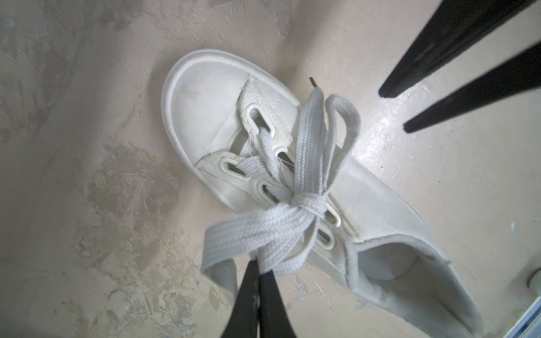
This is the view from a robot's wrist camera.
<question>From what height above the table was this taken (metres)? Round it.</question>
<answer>0.17m</answer>
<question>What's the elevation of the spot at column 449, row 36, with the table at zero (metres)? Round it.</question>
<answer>0.11m</answer>
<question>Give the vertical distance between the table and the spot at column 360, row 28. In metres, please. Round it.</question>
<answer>0.00m</answer>
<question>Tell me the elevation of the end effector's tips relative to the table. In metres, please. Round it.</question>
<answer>0.09m</answer>
